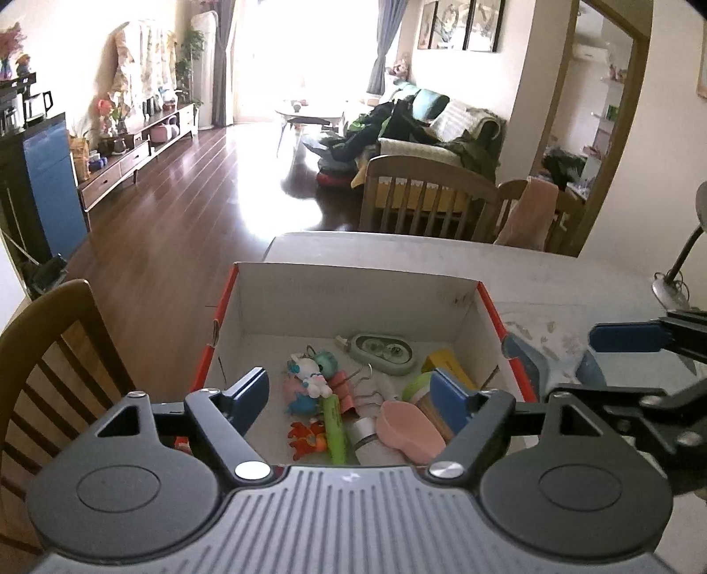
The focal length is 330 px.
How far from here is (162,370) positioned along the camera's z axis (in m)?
1.18

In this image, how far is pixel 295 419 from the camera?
323mm

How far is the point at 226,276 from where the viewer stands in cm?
168.1

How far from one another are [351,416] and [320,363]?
6.5 centimetres

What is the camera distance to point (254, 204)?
231.8 cm

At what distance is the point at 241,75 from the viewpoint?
147.87 inches

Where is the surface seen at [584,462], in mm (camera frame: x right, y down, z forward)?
(48, 35, 49)

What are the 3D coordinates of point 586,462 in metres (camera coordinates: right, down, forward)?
(0.048, 0.034, 0.048)

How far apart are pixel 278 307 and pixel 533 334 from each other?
38.8 cm

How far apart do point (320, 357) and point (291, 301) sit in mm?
73

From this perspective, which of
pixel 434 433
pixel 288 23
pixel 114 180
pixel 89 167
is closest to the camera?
pixel 434 433

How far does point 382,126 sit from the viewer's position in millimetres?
2070

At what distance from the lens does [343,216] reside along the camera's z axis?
2.31 metres

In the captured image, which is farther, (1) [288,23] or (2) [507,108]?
(1) [288,23]

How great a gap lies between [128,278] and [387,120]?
73.22 inches

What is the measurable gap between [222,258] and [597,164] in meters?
3.32

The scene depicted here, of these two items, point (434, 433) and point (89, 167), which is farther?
point (89, 167)

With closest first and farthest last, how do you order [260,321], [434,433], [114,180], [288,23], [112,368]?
[434,433] < [260,321] < [112,368] < [114,180] < [288,23]

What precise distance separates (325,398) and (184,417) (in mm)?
240

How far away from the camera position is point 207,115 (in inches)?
150.08

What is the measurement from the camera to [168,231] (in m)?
1.93

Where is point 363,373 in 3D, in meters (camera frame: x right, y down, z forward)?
(0.016, 0.092, 0.379)

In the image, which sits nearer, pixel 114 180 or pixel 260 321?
pixel 260 321
